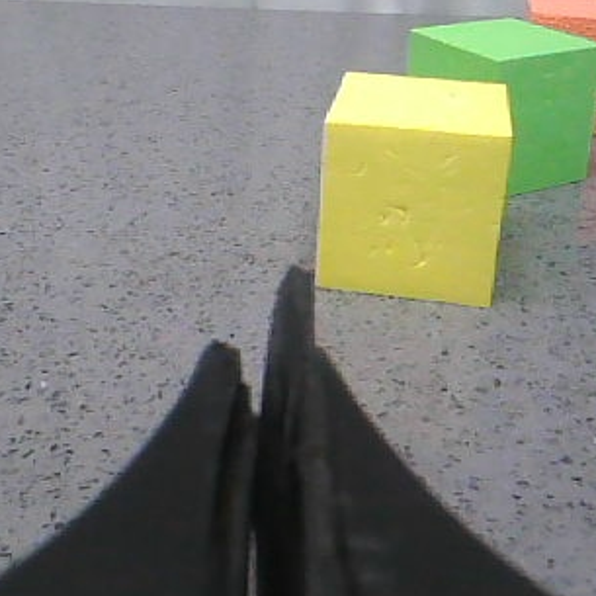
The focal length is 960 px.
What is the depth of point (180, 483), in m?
0.09
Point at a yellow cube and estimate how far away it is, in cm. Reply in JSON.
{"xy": [415, 147], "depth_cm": 30.5}
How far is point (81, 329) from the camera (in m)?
0.30
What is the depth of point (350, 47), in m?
0.64
